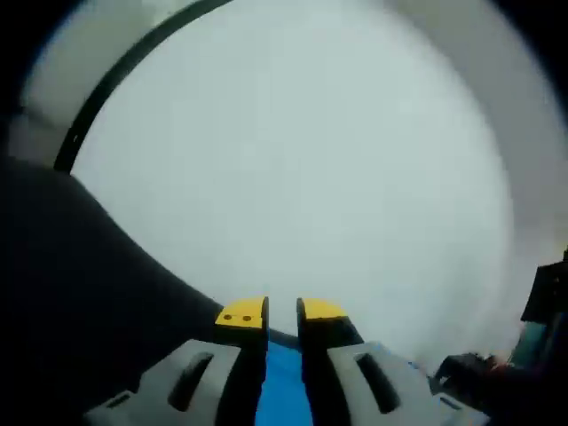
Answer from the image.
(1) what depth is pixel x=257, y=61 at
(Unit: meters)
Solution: 0.363
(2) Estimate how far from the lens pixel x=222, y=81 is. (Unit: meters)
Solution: 0.347
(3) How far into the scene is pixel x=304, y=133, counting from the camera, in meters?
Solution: 0.394
